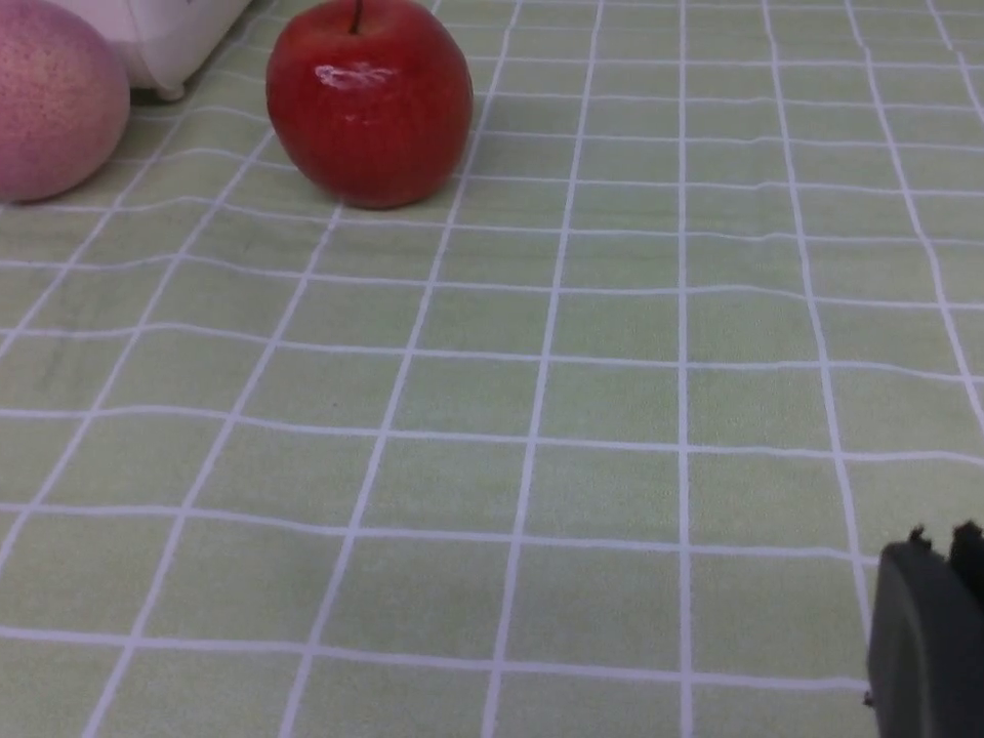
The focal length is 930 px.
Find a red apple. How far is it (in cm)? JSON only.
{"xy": [371, 98], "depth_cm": 34.8}
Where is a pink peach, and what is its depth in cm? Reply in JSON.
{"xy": [18, 96], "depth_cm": 35.8}
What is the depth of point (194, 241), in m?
0.367
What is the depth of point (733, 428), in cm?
29.5
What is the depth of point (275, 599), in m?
0.250
